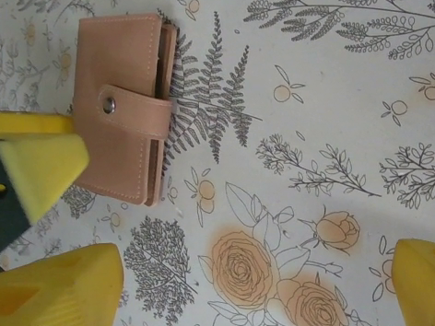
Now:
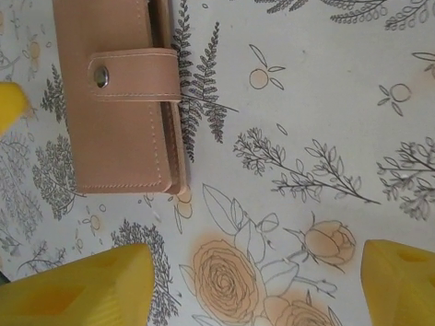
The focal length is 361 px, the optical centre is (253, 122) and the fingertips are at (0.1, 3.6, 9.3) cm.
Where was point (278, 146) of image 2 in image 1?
[296, 150]
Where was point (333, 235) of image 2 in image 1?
[341, 223]
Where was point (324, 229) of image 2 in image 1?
[334, 219]
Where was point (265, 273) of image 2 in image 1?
[280, 259]
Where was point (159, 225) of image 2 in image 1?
[181, 220]
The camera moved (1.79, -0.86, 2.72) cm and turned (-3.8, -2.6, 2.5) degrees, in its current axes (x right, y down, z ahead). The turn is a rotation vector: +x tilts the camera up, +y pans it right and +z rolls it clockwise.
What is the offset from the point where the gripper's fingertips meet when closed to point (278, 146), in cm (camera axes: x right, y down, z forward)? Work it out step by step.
In image 1: (296, 150)
Lens distortion: small
Corrected for the turn = (296, 150) rotated by (3.8, 2.6, -2.5) degrees = (313, 124)
Parallax in x = 313 - 278 = 35 px
Pixels from centre = 313 - 253 = 60 px
Depth = (focal length * move right - pixels from centre * move ahead) / parallax = (361 * 1.79 - 60 * 2.72) / 35 = (646.19 - 163.2) / 35 = 482.99 / 35 = 13.8 cm
Right of the camera = (x - centre x) * depth / focal length = (278 - 253) * 13.8 / 361 = 1.0 cm
Down from the camera = (y - centre y) * depth / focal length = (146 - 122) * 13.8 / 361 = 0.9 cm
From the fingertips = (right, down, depth) - fingertips = (1.0, 0.9, 13.8) - (0.1, 3.6, 9.3) = (0.9, -2.7, 4.5) cm
Is that point where the fingertips would close? no
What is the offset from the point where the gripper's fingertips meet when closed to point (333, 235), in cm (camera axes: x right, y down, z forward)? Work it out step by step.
In image 1: (341, 223)
Lens distortion: small
Corrected for the turn = (341, 223) rotated by (3.8, 2.6, -2.5) degrees = (361, 194)
Parallax in y = 194 - 235 = -41 px
Pixels from centre = 194 - 122 = 72 px
Depth = (focal length * move down - pixels from centre * move ahead) / parallax = (361 * (-0.86) - 72 * 2.72) / (-41) = (-310.46 - 195.84) / (-41) = -506.3 / (-41) = 12.3 cm
Right of the camera = (x - centre x) * depth / focal length = (333 - 253) * 12.3 / 361 = 2.7 cm
Down from the camera = (y - centre y) * depth / focal length = (235 - 122) * 12.3 / 361 = 3.9 cm
From the fingertips = (right, down, depth) - fingertips = (2.7, 3.9, 12.3) - (0.1, 3.6, 9.3) = (2.6, 0.3, 3.0) cm
Is that point where the fingertips would close? no
